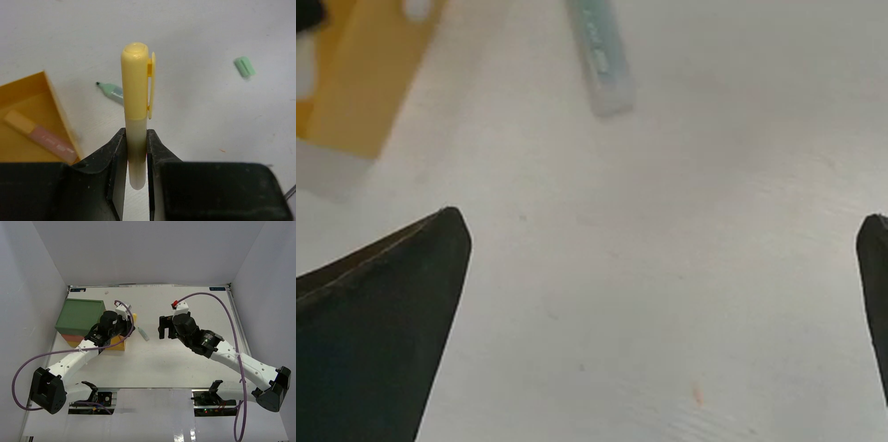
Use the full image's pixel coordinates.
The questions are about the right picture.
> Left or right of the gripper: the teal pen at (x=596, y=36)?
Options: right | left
left
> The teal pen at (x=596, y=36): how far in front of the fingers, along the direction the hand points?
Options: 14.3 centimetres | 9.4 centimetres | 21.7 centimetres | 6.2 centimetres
21.7 centimetres
